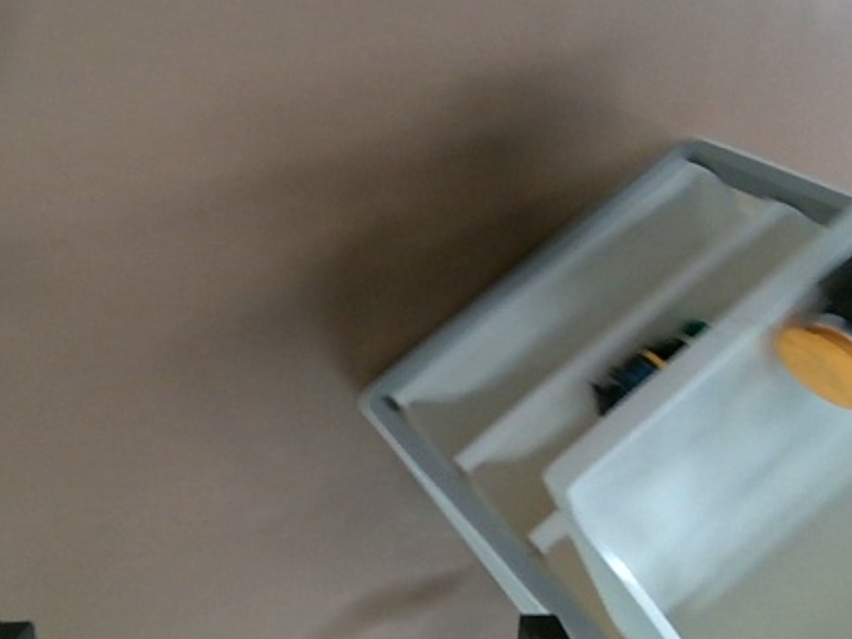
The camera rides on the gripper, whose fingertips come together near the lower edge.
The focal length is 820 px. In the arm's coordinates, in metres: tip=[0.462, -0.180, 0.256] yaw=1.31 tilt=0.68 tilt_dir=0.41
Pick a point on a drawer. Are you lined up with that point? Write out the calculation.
Drawer: pixel (582, 445)
Where the gripper would land if it went straight down: (37, 170)
Offset right in the image ≈ 0.153 m
Offset up in the image ≈ -0.072 m
Image right, in the arm's axes = (cos(yaw), sin(yaw)) = (cos(1.31), sin(1.31)) = (0.258, 0.966)
Image up, in the arm's axes = (-sin(yaw), cos(yaw)) = (-0.966, 0.258)
Move = offset right × image right + offset up × image up = 0.153 × (0.258, 0.966) + (-0.072) × (-0.966, 0.258) = (0.109, 0.129) m
Goal = tip + move = (0.462, -0.180) + (0.109, 0.129) = (0.571, -0.051) m
Length of the move = √(0.109² + 0.129²) = 0.169 m
Lined up (within 0.02 m)? 0.169 ≥ 0.02, so no
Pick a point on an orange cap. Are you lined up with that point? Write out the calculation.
Orange cap: pixel (829, 364)
Where the gripper would land if it went straight down: (37, 170)
Offset right in the image ≈ 0.227 m
Offset up in the image ≈ -0.035 m
Image right, in the arm's axes = (cos(yaw), sin(yaw)) = (cos(1.31), sin(1.31)) = (0.258, 0.966)
Image up, in the arm's axes = (-sin(yaw), cos(yaw)) = (-0.966, 0.258)
Move = offset right × image right + offset up × image up = 0.227 × (0.258, 0.966) + (-0.035) × (-0.966, 0.258) = (0.092, 0.210) m
Goal = tip + move = (0.462, -0.180) + (0.092, 0.210) = (0.554, 0.030) m
Length of the move = √(0.092² + 0.210²) = 0.229 m
Lined up (within 0.02 m)? 0.229 ≥ 0.02, so no
